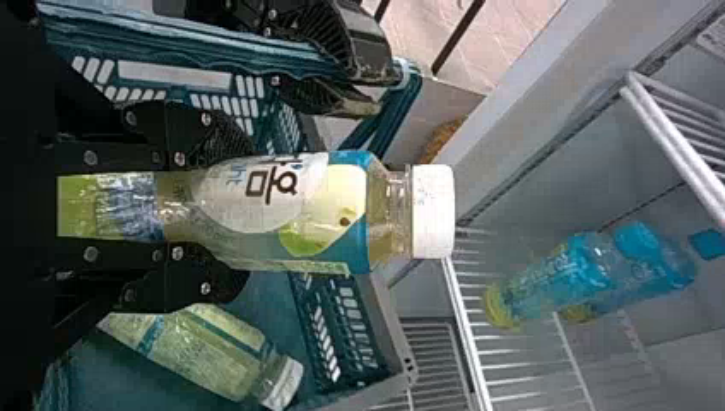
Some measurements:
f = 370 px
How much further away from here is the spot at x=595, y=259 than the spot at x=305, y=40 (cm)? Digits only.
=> 18.8
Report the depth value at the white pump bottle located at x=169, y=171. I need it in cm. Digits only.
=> not in the image
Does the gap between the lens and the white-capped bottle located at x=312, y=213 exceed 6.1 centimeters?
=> yes
